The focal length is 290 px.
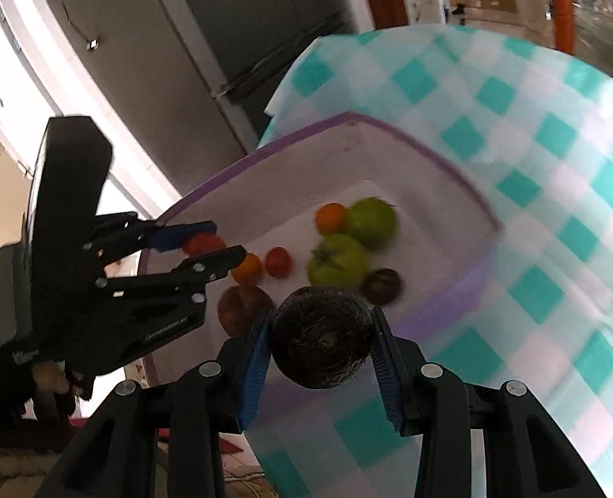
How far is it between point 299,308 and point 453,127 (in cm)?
38.3

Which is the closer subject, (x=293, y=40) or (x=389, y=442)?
(x=389, y=442)

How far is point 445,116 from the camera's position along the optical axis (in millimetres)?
351

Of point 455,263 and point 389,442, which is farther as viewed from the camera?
point 455,263

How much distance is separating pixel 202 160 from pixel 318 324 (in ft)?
2.990

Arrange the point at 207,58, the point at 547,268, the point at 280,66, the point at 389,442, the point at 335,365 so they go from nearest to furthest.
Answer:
the point at 335,365, the point at 389,442, the point at 547,268, the point at 207,58, the point at 280,66

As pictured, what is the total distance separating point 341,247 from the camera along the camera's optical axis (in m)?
0.283

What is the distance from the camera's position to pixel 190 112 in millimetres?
689

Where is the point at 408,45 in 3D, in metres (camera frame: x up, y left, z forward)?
(0.287, -0.139, 0.312)

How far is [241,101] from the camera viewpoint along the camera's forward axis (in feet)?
2.032

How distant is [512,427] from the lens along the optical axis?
0.157 feet

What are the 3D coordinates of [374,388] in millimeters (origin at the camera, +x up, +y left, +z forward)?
(-134, -64, 249)

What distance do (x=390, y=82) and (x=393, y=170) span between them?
0.135m

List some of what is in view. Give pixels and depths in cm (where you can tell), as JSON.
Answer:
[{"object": "brown fruit", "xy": [322, 342], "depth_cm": 10.6}, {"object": "purple-rimmed bin", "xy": [417, 140]}]

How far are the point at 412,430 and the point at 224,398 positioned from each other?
0.171ft

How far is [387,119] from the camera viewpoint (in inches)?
14.29

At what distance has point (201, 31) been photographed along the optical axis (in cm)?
47.9

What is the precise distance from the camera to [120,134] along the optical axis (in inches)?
35.98
